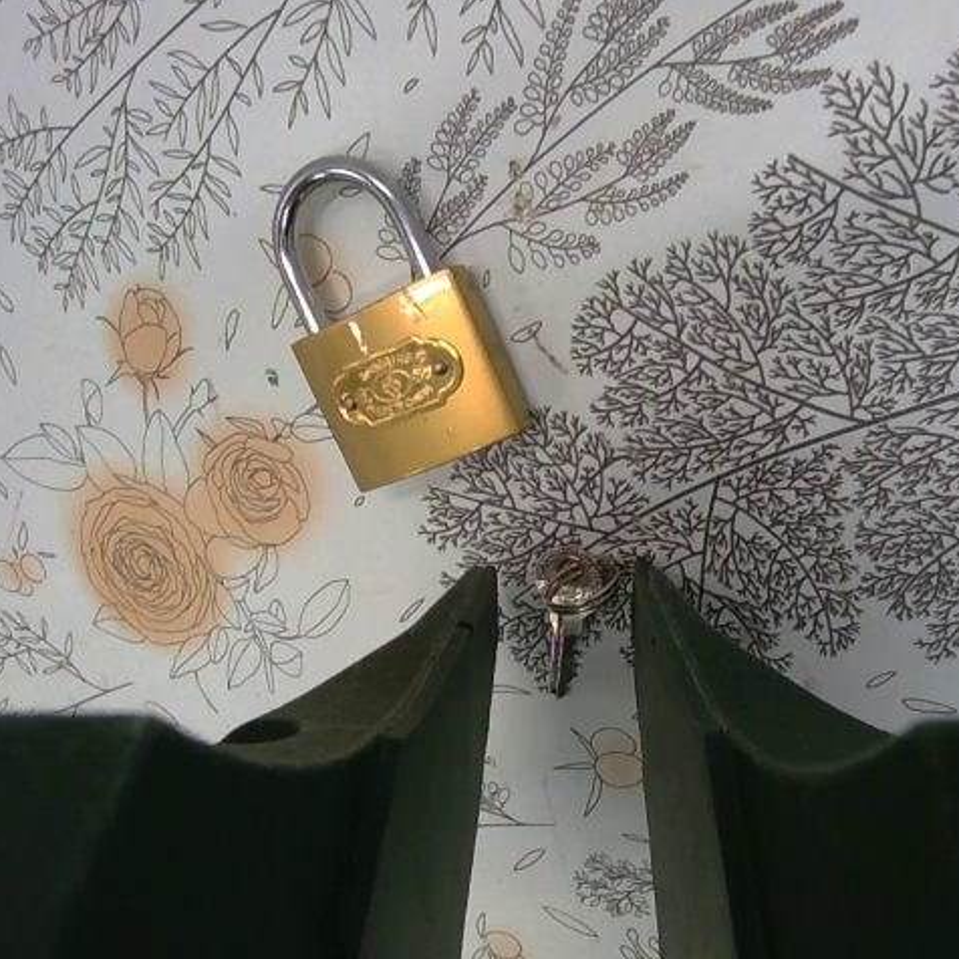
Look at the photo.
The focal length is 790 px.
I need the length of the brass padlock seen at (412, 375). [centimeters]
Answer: 5.7
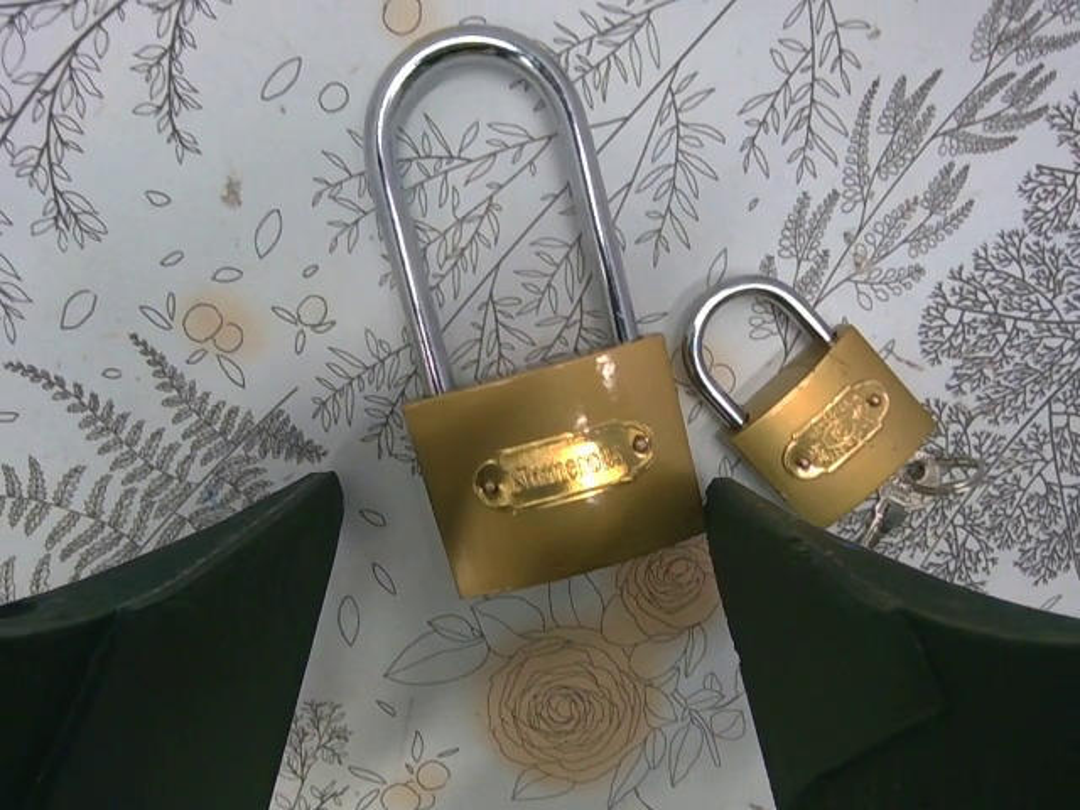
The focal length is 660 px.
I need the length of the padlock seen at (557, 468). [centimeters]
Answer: 11.7
